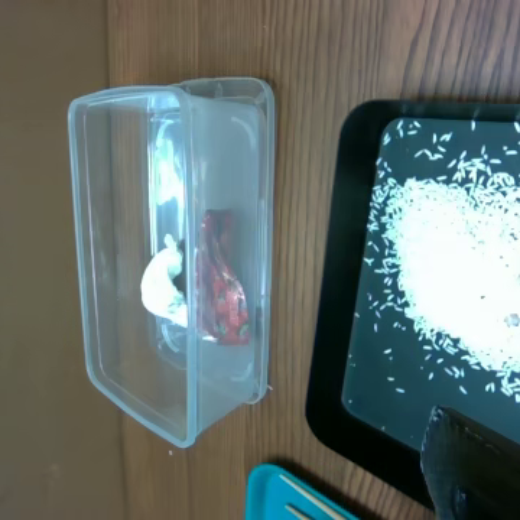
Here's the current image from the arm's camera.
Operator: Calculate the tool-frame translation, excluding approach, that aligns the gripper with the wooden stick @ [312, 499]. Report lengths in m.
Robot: The gripper should go 0.109 m right and 0.329 m down.
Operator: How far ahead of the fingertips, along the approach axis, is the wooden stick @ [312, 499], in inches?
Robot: Still 9.6 in.
